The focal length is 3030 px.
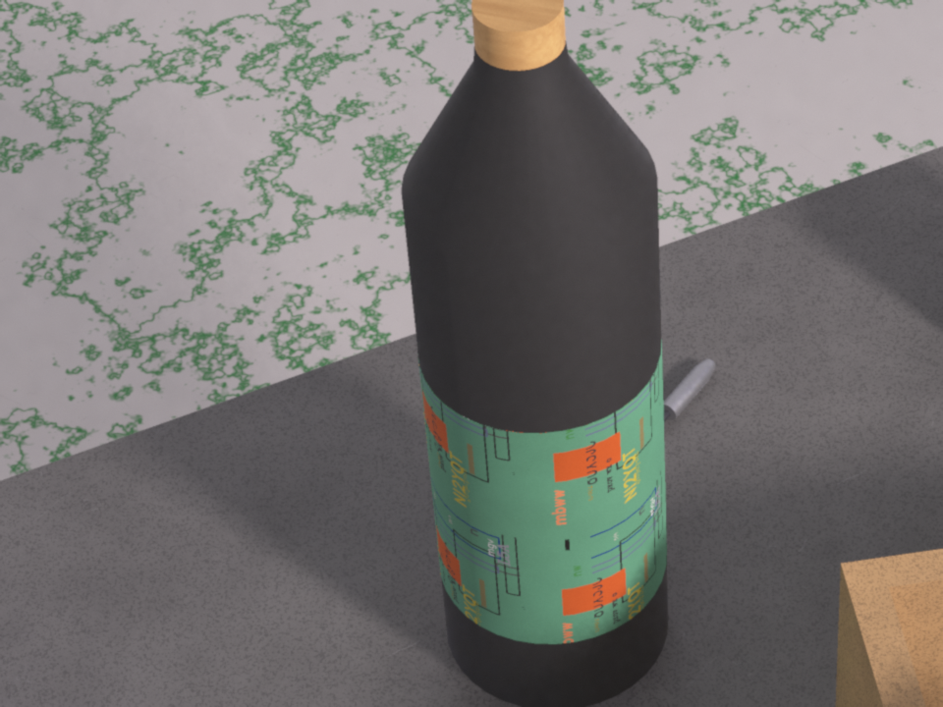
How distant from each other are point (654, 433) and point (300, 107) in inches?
61.53

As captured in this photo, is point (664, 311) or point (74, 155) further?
point (74, 155)

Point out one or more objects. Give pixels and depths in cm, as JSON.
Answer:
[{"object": "bottle", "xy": [540, 369], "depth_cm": 104.1}]

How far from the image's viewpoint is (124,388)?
2398 mm

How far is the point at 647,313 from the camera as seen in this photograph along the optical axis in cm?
105.5

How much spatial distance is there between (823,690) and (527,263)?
0.257m

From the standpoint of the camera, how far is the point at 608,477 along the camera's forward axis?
108.8cm

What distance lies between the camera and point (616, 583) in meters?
1.130

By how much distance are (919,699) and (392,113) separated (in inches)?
64.96

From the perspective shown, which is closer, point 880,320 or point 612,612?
point 612,612

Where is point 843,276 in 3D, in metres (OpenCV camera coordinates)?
(0.163, -0.034, 1.334)

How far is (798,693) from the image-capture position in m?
1.170

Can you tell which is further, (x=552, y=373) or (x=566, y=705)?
(x=566, y=705)

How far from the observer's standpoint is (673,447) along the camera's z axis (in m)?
1.267

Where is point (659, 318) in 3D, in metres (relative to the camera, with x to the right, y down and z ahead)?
(0.067, -0.012, 1.074)

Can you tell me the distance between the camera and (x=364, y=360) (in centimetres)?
131.4

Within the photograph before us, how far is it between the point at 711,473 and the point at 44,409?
121.2 cm

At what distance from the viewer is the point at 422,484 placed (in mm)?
1260
